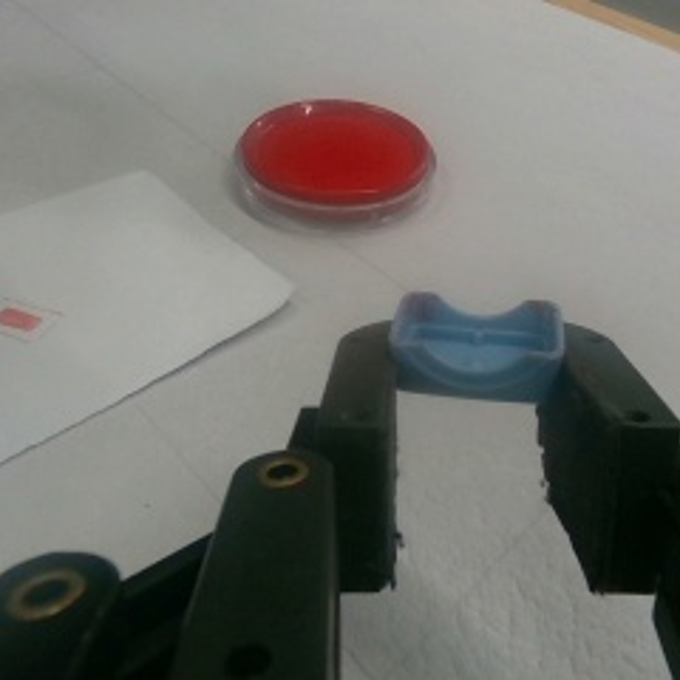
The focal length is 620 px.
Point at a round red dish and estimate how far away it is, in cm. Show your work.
Location: (335, 157)
Edge pixels: (239, 157), (432, 157)
Span in pixels = 432 − 239 = 193 px
Physical span ≈ 7.5 cm
Depth = focal length × physical span / span in pixels = 620 × 7.5 / 193 = 24.1 cm
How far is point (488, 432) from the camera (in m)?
0.17
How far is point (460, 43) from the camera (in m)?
0.37
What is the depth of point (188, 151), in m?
0.26
